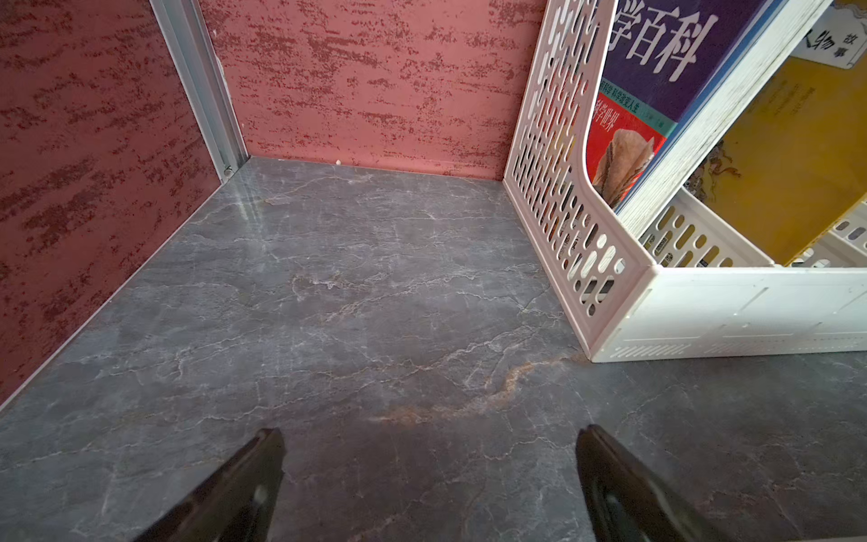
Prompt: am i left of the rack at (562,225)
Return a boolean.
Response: True

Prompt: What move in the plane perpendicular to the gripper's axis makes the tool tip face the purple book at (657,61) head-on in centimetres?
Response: 15.3 right, 11.2 up

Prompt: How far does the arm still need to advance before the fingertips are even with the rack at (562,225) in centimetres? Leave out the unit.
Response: 19.4

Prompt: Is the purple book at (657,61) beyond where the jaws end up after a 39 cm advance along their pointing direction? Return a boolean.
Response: False

